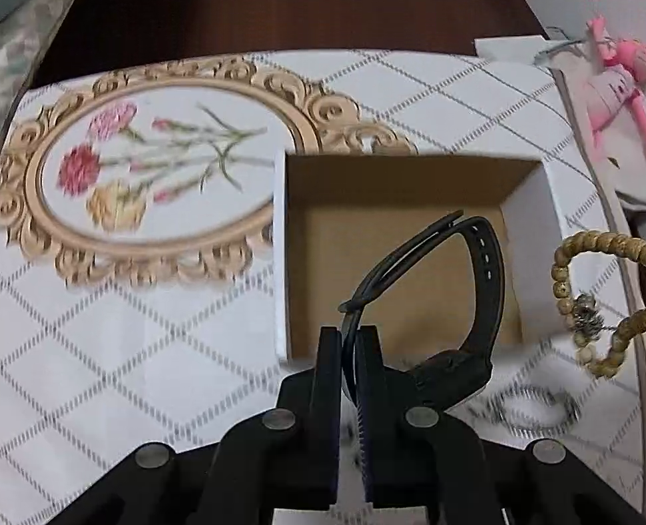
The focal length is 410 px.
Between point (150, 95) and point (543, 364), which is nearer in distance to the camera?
point (543, 364)

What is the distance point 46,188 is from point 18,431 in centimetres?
20.0

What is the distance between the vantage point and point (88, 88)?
12.48 inches

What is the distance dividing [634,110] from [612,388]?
65.5cm

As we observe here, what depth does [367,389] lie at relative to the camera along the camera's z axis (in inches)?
3.82

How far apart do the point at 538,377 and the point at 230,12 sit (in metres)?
1.078

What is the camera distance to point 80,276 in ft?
0.886

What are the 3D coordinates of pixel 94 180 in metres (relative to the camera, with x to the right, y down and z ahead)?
(-0.188, -0.063, 0.293)

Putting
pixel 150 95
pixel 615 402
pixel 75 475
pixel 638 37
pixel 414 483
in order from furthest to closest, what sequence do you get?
pixel 638 37 > pixel 150 95 > pixel 615 402 > pixel 75 475 > pixel 414 483

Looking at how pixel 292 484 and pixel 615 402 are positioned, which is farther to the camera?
pixel 615 402

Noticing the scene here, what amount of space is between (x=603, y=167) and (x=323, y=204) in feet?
1.017

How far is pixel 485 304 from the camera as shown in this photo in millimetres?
143

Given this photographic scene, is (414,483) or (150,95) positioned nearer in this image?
(414,483)

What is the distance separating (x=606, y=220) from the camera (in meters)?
0.315

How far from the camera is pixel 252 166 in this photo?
0.305m

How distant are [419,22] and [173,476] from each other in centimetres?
117.2

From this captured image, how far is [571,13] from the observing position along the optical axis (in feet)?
2.499

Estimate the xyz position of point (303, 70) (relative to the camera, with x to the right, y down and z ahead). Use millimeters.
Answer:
(-19, -169, 335)

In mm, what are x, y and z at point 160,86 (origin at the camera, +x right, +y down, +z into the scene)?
(-147, -154, 322)

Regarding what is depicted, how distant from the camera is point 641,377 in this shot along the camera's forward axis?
274mm

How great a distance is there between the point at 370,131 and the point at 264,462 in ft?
0.958

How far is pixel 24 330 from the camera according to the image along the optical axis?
253 millimetres

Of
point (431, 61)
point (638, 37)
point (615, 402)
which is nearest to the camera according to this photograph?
point (615, 402)
